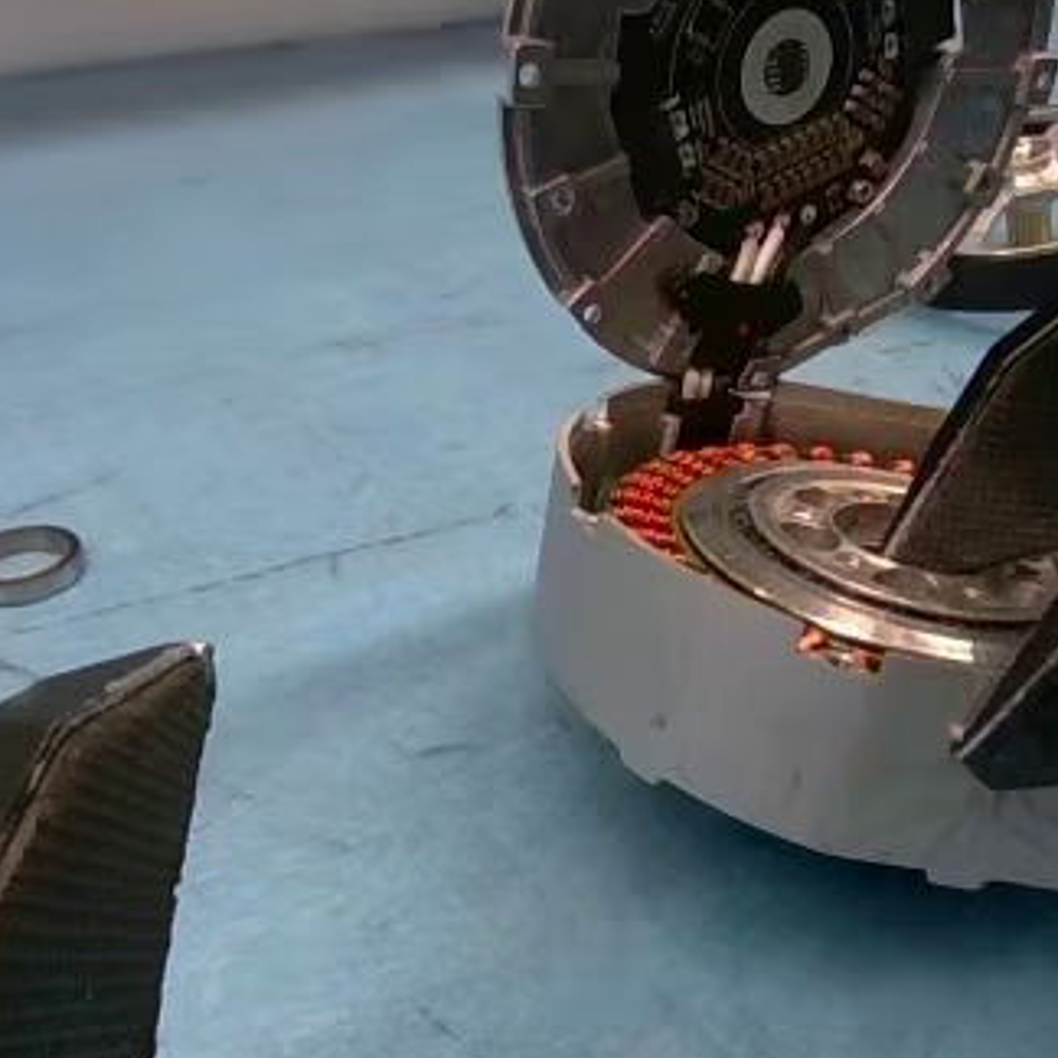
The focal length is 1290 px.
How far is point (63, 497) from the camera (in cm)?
24.7
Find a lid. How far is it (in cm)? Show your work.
Location: (782, 14)
Edges: (511, 78), (1049, 78)
Span in the image = 1049 − 511 = 538 px
Physical span ≈ 7.3 cm
Depth = focal length × physical span / span in the image = 1290 × 7.3 / 538 = 17.5 cm
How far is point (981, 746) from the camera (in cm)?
13.0
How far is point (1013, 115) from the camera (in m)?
0.176
